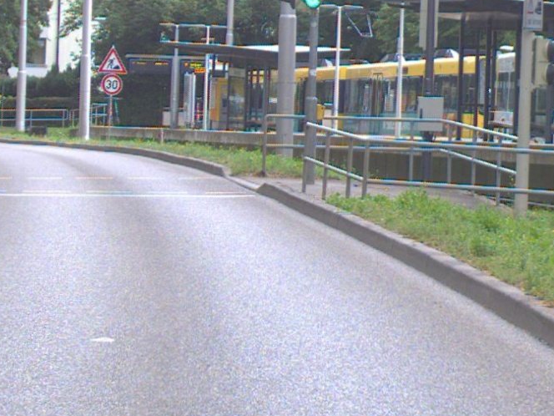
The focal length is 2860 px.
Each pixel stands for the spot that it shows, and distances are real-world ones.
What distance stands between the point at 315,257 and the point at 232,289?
347 centimetres

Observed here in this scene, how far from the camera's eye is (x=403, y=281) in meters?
20.0

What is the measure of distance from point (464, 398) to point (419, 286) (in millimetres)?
6391

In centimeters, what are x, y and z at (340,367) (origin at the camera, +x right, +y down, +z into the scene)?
(32, 80, 1443)

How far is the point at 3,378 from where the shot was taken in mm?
13854

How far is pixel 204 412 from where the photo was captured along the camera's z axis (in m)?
12.6

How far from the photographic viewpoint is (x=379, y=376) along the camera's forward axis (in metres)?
14.0

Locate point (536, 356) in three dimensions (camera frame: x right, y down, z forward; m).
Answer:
(1.35, 0.77, 14.98)

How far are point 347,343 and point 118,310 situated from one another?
7.79 ft

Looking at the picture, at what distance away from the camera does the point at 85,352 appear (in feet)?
49.8

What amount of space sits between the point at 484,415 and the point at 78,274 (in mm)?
8290

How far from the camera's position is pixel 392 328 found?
54.0 feet

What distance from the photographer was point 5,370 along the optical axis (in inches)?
559

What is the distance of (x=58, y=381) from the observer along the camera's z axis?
45.3 feet

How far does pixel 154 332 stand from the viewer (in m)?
16.2

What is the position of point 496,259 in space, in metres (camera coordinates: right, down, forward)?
(1.53, 0.36, 19.98)
